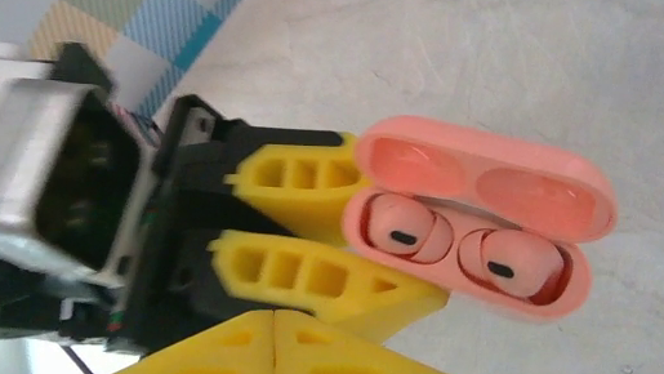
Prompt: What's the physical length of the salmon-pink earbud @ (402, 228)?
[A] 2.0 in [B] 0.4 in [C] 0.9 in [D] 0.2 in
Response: [C] 0.9 in

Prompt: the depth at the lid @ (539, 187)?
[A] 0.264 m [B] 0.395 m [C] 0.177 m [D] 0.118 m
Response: [D] 0.118 m

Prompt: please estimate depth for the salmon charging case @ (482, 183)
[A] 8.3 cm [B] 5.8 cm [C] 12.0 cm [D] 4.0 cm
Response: [C] 12.0 cm

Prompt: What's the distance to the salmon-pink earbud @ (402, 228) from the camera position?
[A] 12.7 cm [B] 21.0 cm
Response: [A] 12.7 cm

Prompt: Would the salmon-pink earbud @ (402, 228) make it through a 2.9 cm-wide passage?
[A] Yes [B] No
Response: [A] Yes

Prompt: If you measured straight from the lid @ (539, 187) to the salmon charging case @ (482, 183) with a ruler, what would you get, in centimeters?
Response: 1.3 cm

